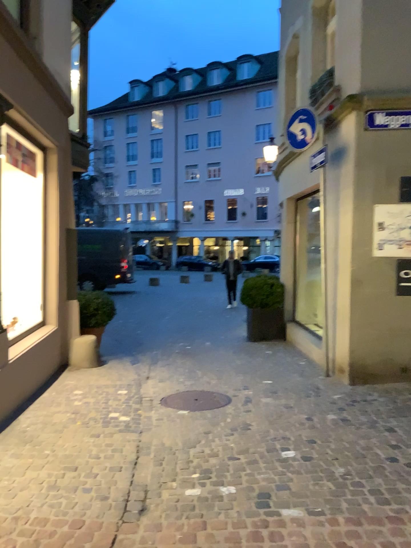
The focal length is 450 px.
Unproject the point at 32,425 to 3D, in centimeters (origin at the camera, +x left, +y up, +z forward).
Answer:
(145, -132, 379)

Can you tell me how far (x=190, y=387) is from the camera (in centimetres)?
497

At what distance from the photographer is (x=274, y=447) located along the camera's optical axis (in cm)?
329

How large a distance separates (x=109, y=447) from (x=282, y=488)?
1.37 m

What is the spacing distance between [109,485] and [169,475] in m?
0.39

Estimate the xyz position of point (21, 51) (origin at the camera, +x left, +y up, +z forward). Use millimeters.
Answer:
(1601, 1893, 3949)

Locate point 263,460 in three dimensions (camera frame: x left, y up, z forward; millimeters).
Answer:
(-400, -1312, 3084)

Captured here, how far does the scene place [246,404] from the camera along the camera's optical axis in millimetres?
4348

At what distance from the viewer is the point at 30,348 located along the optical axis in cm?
453

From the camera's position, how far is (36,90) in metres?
4.60

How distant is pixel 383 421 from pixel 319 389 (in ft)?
3.29

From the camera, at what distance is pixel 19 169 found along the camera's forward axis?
4637 mm

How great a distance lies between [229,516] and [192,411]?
181cm

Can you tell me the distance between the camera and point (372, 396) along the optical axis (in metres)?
4.48

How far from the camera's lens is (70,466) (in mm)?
3027

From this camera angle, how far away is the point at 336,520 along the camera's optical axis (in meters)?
2.36
